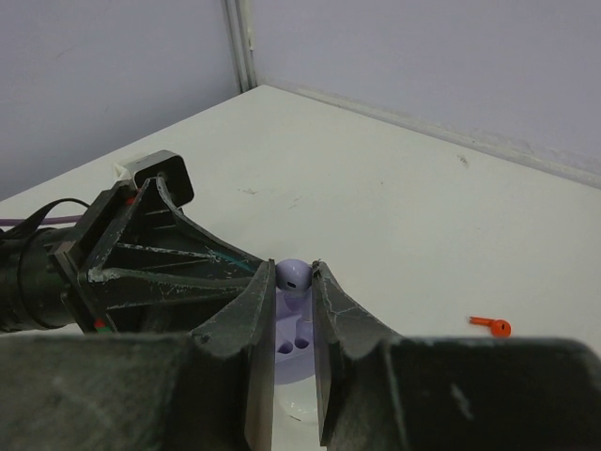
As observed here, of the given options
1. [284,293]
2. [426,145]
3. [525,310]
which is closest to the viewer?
[284,293]

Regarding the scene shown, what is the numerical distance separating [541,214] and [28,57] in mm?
696

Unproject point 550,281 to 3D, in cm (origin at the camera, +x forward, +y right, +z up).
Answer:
(34.2, 23.6, -5.1)

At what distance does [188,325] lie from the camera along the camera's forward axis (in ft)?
0.605

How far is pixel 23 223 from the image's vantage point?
0.209m

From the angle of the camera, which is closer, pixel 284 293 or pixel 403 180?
pixel 284 293

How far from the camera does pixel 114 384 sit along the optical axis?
1.24 inches

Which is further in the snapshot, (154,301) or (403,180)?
(403,180)

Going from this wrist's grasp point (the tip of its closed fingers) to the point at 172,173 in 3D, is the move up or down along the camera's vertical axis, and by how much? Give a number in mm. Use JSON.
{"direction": "up", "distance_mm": 57}

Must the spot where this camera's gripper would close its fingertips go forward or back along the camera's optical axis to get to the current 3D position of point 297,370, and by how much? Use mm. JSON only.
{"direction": "forward", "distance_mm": 28}

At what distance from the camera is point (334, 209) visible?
0.442m

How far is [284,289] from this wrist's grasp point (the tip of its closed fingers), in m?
0.012

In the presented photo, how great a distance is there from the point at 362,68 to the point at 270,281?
0.543m

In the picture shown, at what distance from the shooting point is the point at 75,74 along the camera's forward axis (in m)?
0.557

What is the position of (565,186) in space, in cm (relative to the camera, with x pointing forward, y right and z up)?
(44.0, 32.2, 4.9)

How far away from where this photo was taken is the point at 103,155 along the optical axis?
639 millimetres

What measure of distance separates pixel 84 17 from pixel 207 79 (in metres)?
0.231

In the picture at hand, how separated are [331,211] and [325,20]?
33.8 cm

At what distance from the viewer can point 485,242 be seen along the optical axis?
0.383m

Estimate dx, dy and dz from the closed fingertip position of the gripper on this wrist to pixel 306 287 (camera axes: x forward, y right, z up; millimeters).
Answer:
(-11, 4, -6)

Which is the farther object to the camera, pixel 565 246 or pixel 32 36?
pixel 32 36

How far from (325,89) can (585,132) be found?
0.396 metres

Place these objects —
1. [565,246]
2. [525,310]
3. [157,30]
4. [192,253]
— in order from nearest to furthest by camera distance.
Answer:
[192,253]
[525,310]
[565,246]
[157,30]

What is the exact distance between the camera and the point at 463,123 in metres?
0.511

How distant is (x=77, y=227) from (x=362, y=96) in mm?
524

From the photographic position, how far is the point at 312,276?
131mm

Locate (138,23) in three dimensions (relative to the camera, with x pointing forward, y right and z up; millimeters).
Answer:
(588, -262, 330)
